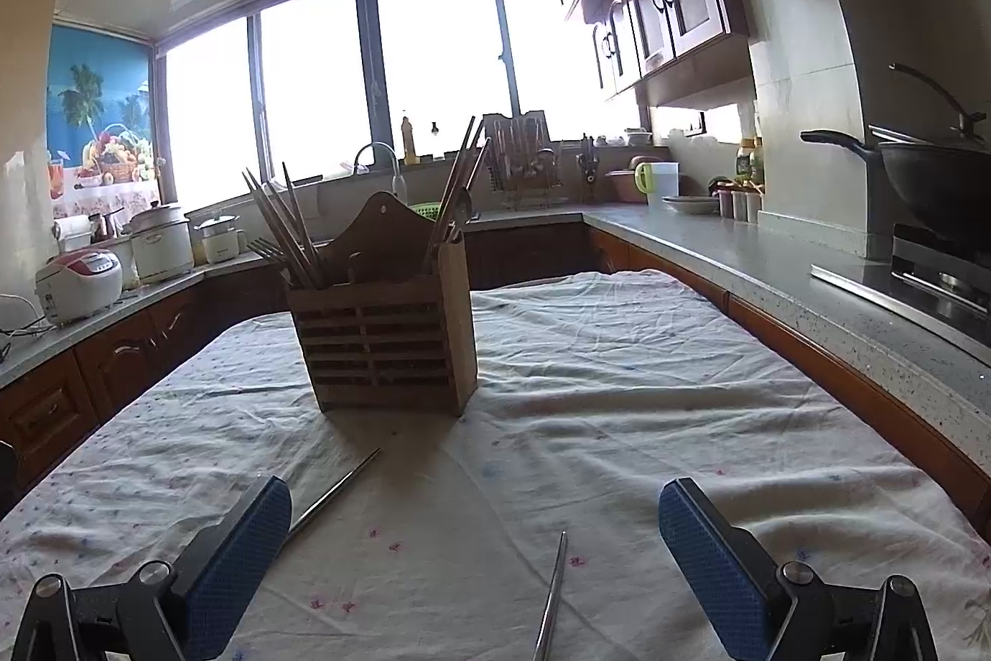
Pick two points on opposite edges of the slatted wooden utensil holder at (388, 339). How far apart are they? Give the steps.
Actual size ≈ 18.0 cm
Edges: (368, 199), (389, 408)
Apparent size = √((389 - 368)² + (408 - 199)²) = 210 px
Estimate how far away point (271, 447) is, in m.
0.322
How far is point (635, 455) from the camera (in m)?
0.262
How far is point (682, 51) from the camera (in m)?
0.838
